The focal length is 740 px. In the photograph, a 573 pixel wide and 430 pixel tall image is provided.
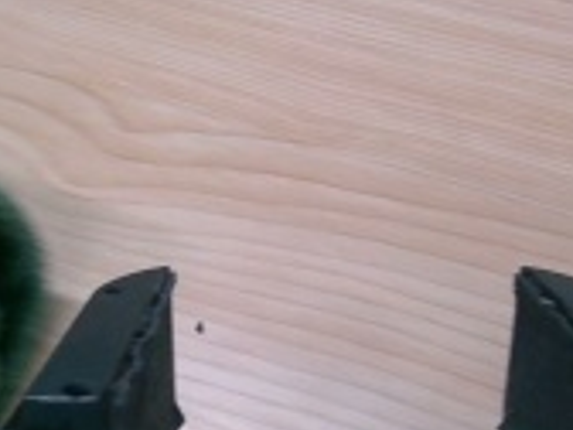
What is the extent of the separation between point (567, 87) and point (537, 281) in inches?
5.40

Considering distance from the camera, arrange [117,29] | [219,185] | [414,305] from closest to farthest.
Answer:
[414,305] → [219,185] → [117,29]

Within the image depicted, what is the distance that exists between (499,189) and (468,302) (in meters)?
0.037

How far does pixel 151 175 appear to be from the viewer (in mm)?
218

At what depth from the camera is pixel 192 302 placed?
186 millimetres

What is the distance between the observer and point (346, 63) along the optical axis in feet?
0.783

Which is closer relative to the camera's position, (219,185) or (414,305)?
(414,305)

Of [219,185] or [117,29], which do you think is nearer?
[219,185]

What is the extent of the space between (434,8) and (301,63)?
0.049 meters

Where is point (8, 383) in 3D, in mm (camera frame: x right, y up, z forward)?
(-67, -41, 174)

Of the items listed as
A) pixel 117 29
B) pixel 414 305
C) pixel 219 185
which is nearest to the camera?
pixel 414 305

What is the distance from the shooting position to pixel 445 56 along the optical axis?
23.4cm

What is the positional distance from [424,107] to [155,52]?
0.313 feet

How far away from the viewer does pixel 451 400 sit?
0.523ft

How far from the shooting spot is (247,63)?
0.246m

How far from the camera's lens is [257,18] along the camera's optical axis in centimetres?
26.2

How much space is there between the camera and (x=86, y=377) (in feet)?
0.237

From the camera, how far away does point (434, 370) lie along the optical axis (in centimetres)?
16.5

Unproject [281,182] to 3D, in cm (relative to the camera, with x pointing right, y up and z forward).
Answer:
(-0.2, 0.9, 20.9)

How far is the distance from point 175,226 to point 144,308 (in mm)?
115

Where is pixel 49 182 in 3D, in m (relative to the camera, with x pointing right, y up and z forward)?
(-0.071, 0.009, 0.222)

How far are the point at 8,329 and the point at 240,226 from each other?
6.5 cm
